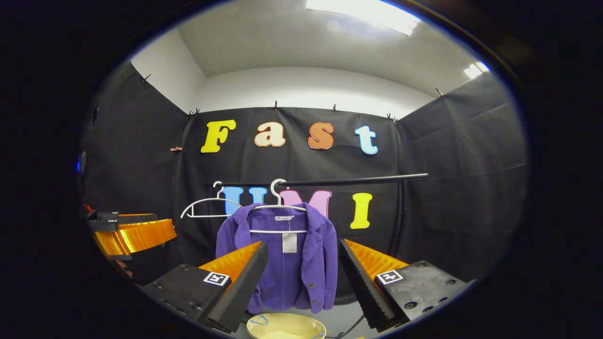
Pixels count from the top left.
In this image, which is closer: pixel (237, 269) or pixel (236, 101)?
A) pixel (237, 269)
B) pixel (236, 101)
A
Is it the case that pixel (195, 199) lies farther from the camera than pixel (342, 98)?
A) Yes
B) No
B
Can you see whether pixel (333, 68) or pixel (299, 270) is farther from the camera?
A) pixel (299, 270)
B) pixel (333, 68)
B
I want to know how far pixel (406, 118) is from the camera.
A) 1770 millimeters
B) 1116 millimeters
B
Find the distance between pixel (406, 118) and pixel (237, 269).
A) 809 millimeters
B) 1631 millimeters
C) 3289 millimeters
B
